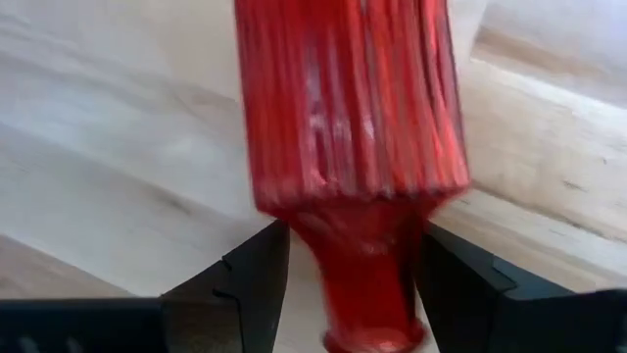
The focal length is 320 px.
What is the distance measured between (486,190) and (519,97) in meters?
0.04

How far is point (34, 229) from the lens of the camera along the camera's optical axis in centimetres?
13.5

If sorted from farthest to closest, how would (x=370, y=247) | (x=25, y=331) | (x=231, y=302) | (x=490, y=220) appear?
(x=490, y=220)
(x=370, y=247)
(x=231, y=302)
(x=25, y=331)

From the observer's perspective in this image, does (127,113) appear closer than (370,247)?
No

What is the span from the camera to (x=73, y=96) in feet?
0.45

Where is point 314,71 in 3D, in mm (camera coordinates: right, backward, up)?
(-1, -70, 23)

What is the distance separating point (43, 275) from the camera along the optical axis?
134mm

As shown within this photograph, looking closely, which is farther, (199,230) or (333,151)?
(199,230)

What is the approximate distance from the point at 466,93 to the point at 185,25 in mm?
118

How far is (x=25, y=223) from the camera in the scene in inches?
5.34

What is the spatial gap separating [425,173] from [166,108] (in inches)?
4.35

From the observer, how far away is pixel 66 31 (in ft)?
0.45

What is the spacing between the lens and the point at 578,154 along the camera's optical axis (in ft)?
0.38

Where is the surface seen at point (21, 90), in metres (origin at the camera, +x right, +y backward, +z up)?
(-0.132, -0.139, 0.038)

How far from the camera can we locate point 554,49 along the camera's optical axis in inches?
4.66

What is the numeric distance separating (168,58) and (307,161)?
9.9 centimetres

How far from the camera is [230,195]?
128mm

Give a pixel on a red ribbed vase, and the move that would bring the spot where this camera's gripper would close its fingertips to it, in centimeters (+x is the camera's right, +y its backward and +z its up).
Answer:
(353, 108), offset (-0.3, 4.0, 3.3)
